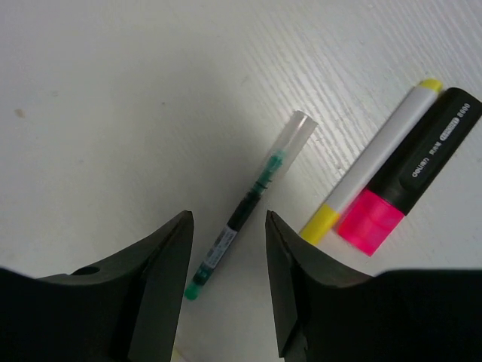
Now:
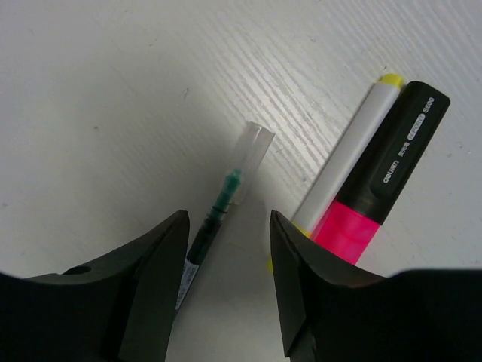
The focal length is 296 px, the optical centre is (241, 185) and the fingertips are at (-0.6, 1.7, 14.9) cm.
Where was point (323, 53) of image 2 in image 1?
[370, 56]
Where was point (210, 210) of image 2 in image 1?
[253, 184]
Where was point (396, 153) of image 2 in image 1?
[427, 151]
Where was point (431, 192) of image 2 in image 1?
[457, 192]
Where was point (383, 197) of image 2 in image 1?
[411, 189]
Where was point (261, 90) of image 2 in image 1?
[310, 84]
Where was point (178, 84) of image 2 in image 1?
[237, 72]
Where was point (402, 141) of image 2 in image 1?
[434, 141]
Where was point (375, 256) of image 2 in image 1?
[396, 243]
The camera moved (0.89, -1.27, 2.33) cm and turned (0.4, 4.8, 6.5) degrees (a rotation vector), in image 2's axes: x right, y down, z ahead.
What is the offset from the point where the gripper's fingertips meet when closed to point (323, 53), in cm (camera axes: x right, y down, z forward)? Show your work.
Same point in image 1: (370, 56)
Lens distortion: small
Without the rotation = (370, 56) rotated by (-0.4, -4.8, -6.5) degrees = (327, 50)
Shift in x = 327 - 323 = 4 px, too small to triangulate
Depth by eye ≈ 15.5 cm
Right of the camera = (x - centre x) * depth / focal length = (323 - 241) * 15.5 / 296 = 4.3 cm
Down from the camera = (y - centre y) * depth / focal length = (53 - 185) * 15.5 / 296 = -6.9 cm
Offset = (right, down, depth) - fingertips = (4.3, -6.9, 15.5) - (-0.6, 1.7, 14.9) = (4.9, -8.6, 0.6) cm
Between the fingers? no
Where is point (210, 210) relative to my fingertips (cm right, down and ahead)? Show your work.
Same point in image 1: (253, 184)
Lens distortion: small
Without the rotation = (253, 184) rotated by (-0.4, -4.8, -6.5) degrees = (228, 186)
Shift in y = 186 - 210 = -24 px
Pixels from centre = 186 - 185 = 1 px
Depth = (focal length * move down - pixels from centre * move ahead) / shift = (296 * (-1.27) - 1 * 2.33) / (-24) = (-375.92 - 2.33) / (-24) = -378.25 / (-24) = 15.8 cm
Right of the camera = (x - centre x) * depth / focal length = (210 - 241) * 15.8 / 296 = -1.7 cm
Down from the camera = (y - centre y) * depth / focal length = (210 - 185) * 15.8 / 296 = 1.3 cm
Offset = (right, down, depth) - fingertips = (-1.7, 1.3, 15.8) - (-0.6, 1.7, 14.9) = (-1.1, -0.4, 0.9) cm
Between the fingers? maybe
